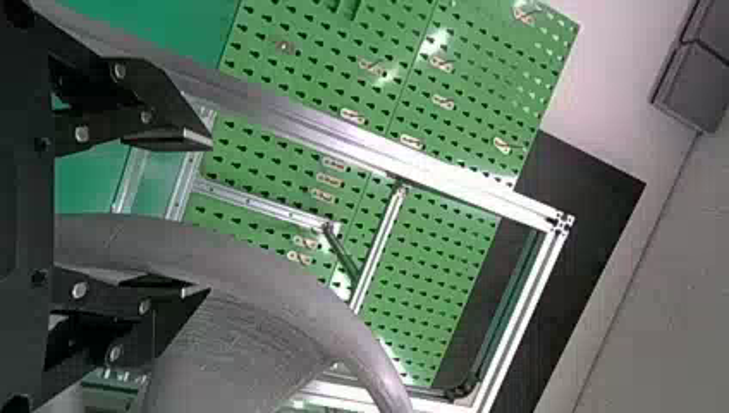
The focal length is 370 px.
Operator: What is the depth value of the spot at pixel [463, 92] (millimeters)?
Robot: 1181mm
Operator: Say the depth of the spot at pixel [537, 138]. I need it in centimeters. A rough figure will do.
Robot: 136cm
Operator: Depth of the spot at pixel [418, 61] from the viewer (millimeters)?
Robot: 1127mm
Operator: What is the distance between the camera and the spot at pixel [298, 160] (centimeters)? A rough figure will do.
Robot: 108cm
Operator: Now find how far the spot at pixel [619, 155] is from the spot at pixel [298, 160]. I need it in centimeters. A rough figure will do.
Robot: 133cm
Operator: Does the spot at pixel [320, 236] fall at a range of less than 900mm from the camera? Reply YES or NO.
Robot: NO
